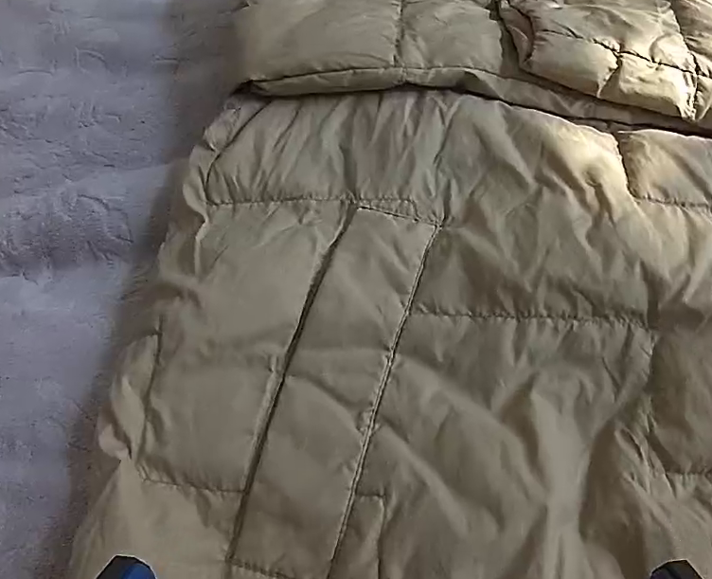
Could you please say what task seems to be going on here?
Probably folding or handling a garment
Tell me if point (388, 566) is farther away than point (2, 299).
No
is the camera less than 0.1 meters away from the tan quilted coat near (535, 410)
No
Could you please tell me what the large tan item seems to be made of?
Padded, quilted fabric
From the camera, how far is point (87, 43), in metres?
0.353 meters
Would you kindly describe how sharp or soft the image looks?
Slightly soft, with fine detail smoothed
